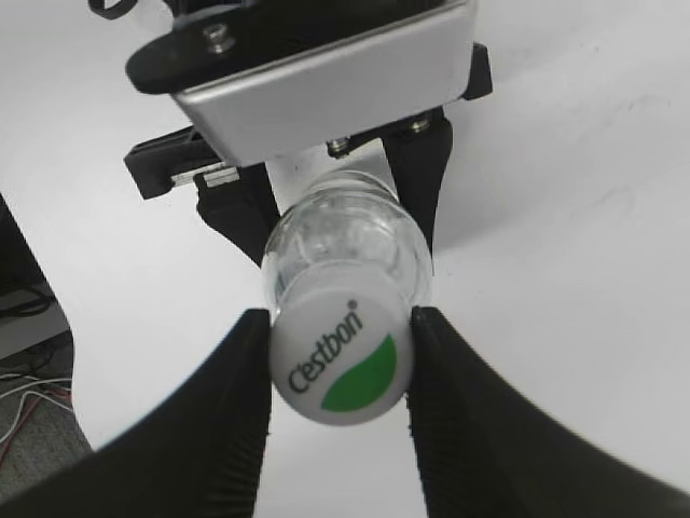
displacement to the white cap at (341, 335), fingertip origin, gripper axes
Left by 0.000 m, then up by 0.013 m, then back by 0.012 m
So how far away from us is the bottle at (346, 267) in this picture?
About 0.113 m
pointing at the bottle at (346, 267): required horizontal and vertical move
Right by 0.001 m, then up by 0.021 m
